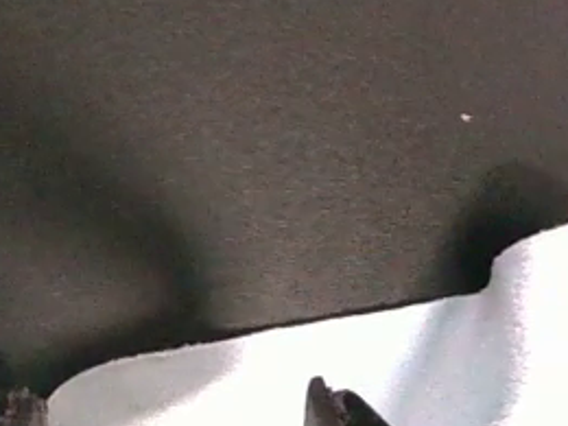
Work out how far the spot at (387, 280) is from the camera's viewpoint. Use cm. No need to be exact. Approx. 12 cm
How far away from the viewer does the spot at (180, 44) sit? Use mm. Approx. 99 mm
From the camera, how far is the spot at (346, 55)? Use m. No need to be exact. Approx. 0.11 m
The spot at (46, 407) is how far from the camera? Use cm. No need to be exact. Approx. 10 cm
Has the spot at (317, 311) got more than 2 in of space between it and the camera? Yes
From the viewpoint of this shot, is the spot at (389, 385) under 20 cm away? Yes
